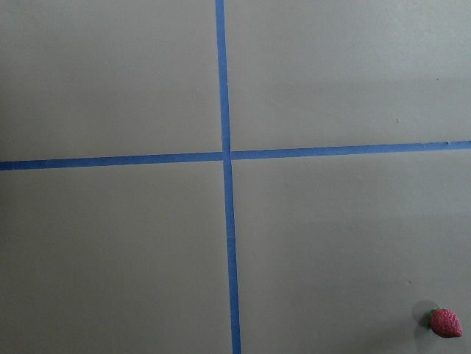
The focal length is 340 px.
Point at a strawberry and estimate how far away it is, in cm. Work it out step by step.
Pixel: (444, 322)
Edges: (445, 309), (445, 337)
Size in pixels = 337 - 309 = 28 px
Actual size: about 2.9 cm
Distance = focal length * actual size / size in pixels = 340 * 2.9 / 28 = 35.2 cm
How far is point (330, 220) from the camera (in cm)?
39.9
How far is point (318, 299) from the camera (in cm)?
39.5
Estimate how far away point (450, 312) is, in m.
0.382
